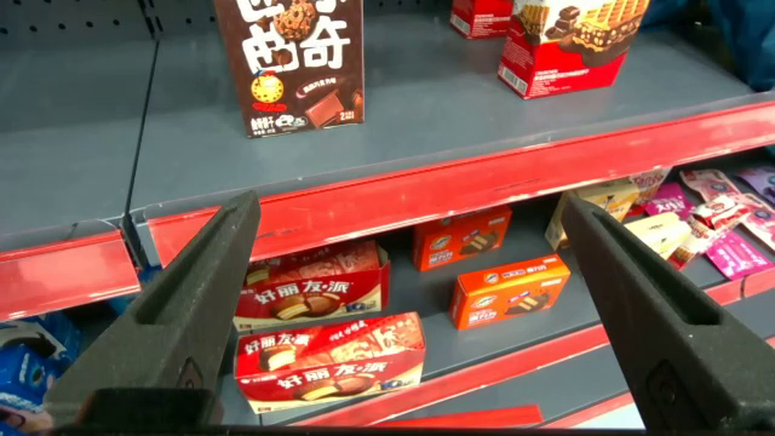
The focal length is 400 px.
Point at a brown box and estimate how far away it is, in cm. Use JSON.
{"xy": [292, 38], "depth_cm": 25.7}
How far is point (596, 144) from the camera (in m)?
0.328
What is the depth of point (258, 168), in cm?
27.5
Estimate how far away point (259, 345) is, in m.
0.508
